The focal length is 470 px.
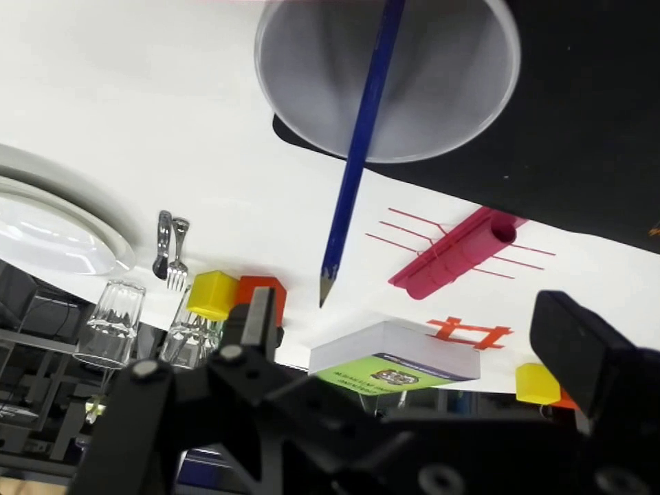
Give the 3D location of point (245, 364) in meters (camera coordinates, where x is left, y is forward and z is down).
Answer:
(0.019, 0.107, 0.027)

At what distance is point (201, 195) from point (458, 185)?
0.766 ft

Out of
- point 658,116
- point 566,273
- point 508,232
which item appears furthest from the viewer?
point 566,273

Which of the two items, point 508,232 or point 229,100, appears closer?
point 229,100

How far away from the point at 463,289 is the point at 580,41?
33.4 centimetres

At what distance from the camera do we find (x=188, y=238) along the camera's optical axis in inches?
20.82

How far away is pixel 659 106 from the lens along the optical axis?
0.279 metres

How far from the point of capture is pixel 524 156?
1.081 ft

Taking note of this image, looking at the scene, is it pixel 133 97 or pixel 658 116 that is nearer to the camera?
pixel 658 116

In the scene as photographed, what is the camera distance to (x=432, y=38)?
0.637 feet

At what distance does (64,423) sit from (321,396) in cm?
467.8

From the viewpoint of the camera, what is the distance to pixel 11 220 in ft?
1.714

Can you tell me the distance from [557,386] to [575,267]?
35.1 cm

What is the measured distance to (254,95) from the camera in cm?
31.6

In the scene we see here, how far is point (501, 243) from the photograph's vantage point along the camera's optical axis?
1.291 ft

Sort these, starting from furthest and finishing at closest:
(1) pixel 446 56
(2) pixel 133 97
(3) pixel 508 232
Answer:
(3) pixel 508 232 > (2) pixel 133 97 > (1) pixel 446 56

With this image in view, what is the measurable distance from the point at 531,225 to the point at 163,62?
31.7 cm

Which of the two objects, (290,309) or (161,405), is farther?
(290,309)

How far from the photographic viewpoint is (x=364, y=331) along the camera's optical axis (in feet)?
2.361

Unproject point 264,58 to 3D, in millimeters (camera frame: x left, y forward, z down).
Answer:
(23, 167, -68)

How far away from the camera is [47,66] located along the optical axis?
31.7 centimetres

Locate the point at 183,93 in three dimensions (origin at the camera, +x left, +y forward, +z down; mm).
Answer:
(102, 323, -107)

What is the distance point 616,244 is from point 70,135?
18.62 inches
